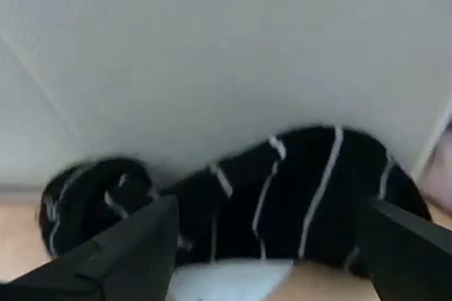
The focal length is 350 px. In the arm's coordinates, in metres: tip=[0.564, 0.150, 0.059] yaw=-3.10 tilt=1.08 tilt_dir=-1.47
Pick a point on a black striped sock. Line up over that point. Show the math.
Black striped sock: at (258, 205)
Spot straight below the gripper: (268, 275)
Error right in the image ~ -0.001 m
Error up in the image ~ 0.016 m
Image right, in the arm's axes = (cos(yaw), sin(yaw)) = (cos(-3.10), sin(-3.10)) = (-0.999, -0.042)
Image up, in the arm's axes = (-sin(yaw), cos(yaw)) = (0.042, -0.999)
Move = error right * image right + error up * image up = -0.001 * (-0.999, -0.042) + 0.016 * (0.042, -0.999) = (0.002, -0.016) m
Goal = tip + move = (0.564, 0.150) + (0.002, -0.016) = (0.566, 0.134) m
Length of the move = sqrt(0.002**2 + (-0.016)**2) = 0.016 m
Lined up before moving (within 0.02 m)? 0.016 < 0.02, so yes
